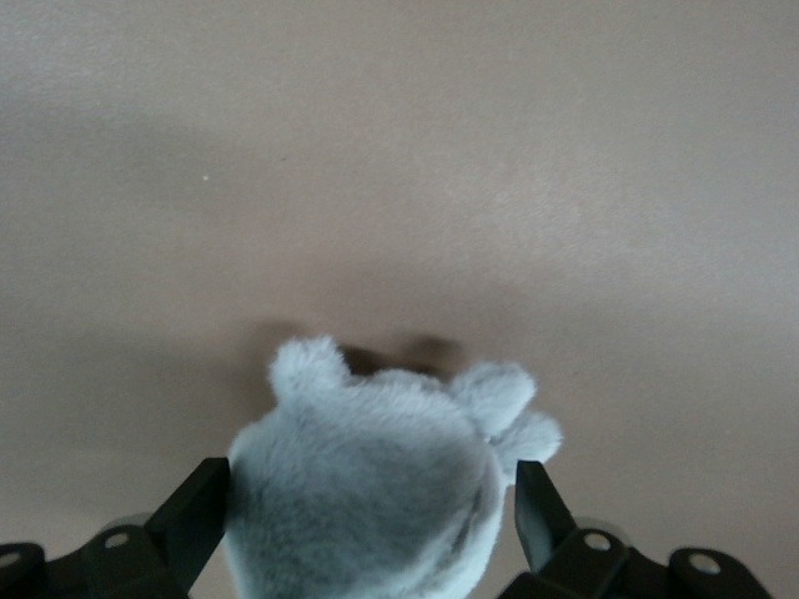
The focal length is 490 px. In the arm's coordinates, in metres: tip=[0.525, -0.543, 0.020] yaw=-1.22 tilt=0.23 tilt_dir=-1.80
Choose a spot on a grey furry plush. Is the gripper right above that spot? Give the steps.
Grey furry plush: pixel (368, 486)
Spot straight below the gripper: (373, 487)
Offset right in the picture ≈ -0.004 m
Offset up in the picture ≈ 0.019 m
Picture right, in the arm's axes = (cos(yaw), sin(yaw)) = (cos(-1.22), sin(-1.22)) = (0.344, -0.939)
Picture up, in the arm's axes = (-sin(yaw), cos(yaw)) = (0.939, 0.344)
Move = offset right × picture right + offset up × picture up = -0.004 × (0.344, -0.939) + 0.019 × (0.939, 0.344) = (0.016, 0.010) m
Target = tip + move = (0.525, -0.543) + (0.016, 0.010) = (0.541, -0.533) m
Distance to move = √(0.016² + 0.010²) = 0.019 m
Lined up (within 0.02 m)? 0.019 < 0.02, so yes
